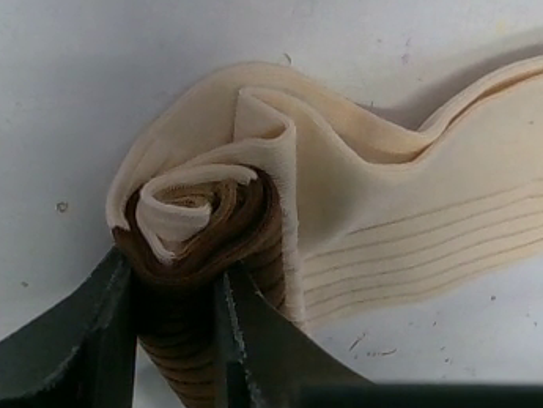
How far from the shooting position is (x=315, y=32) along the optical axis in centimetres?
15.1

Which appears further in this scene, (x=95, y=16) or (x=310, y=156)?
(x=310, y=156)

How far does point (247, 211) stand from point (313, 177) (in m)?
0.027

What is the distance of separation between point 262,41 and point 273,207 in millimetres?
39

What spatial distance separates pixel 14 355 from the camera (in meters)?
0.079

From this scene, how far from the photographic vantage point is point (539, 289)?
0.264 metres

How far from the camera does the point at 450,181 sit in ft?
0.663

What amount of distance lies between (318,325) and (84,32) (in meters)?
0.122

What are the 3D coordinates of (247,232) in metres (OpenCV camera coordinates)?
(-0.006, 0.007, 0.147)

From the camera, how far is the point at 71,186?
140mm

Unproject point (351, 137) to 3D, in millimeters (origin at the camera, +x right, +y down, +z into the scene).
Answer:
(21, -18, 168)

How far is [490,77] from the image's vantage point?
0.182 meters

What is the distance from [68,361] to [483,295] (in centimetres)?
20.1

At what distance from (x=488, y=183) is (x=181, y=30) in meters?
0.124

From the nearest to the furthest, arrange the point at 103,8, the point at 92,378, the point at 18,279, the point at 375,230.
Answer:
the point at 92,378 < the point at 103,8 < the point at 18,279 < the point at 375,230

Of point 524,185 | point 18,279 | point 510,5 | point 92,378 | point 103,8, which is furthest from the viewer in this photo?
point 524,185

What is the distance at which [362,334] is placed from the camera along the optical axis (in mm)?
223

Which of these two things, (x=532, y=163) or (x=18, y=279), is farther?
(x=532, y=163)

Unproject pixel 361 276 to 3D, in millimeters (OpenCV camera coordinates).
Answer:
(28, 23, 204)

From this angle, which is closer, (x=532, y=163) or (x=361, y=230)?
(x=361, y=230)

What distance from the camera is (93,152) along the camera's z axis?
0.138m

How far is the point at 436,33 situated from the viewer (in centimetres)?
16.9
